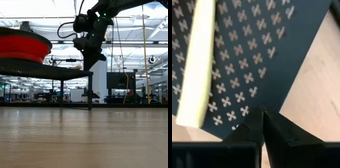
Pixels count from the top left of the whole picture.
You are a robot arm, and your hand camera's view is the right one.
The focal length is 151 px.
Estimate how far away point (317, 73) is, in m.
0.237
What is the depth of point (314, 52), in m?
0.236
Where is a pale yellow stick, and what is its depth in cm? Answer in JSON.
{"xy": [195, 65], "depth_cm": 11.3}
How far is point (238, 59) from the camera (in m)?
0.113
